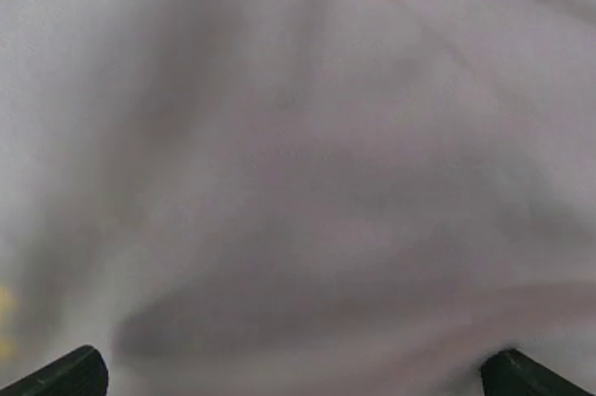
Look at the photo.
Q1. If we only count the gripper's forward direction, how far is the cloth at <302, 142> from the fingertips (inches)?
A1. Looks like 1.1 inches.

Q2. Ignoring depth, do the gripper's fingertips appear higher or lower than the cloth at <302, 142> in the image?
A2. The gripper's fingertips are lower in the image.

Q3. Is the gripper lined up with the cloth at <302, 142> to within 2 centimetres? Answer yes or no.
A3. no

